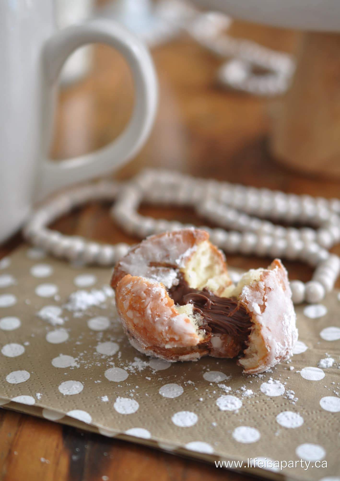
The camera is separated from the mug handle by 32.7 centimetres.
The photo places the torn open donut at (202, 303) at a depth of 26.4 centimetres.
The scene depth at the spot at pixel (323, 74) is 39.0 centimetres.
